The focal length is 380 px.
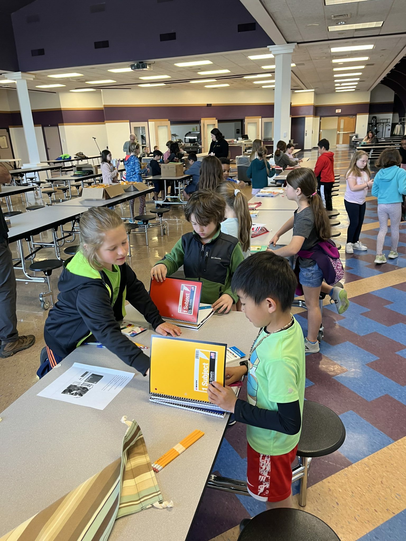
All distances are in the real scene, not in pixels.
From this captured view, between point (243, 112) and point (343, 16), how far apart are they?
13710 millimetres

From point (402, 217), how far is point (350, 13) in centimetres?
407

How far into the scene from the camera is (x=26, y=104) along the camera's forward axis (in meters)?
12.0

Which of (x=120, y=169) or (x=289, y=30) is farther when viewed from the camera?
(x=120, y=169)

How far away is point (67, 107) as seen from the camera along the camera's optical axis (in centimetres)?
1778

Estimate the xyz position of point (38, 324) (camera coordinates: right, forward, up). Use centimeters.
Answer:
(-168, 386, -55)

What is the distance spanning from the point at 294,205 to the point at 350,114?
24352 mm

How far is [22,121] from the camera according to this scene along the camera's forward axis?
1211 centimetres

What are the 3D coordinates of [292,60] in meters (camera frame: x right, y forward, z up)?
(2.68, 11.28, 6.27)

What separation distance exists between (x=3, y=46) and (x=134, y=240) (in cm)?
845

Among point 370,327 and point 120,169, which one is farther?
point 120,169

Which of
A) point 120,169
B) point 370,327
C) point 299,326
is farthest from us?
point 120,169

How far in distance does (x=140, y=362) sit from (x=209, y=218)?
978mm

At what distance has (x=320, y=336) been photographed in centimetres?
337

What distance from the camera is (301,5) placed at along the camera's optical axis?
6.35 meters

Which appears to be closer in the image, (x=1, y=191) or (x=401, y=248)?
(x=401, y=248)

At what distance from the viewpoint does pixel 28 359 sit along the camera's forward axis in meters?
3.23

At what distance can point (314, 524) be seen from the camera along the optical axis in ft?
3.88

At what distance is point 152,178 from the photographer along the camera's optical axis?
8.53 metres

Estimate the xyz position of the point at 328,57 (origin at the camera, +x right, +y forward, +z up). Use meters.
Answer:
(3.68, 11.06, 6.23)

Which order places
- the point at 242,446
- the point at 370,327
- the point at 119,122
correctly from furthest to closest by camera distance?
1. the point at 119,122
2. the point at 370,327
3. the point at 242,446

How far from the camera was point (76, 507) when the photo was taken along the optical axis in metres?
0.99

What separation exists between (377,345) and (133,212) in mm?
5526
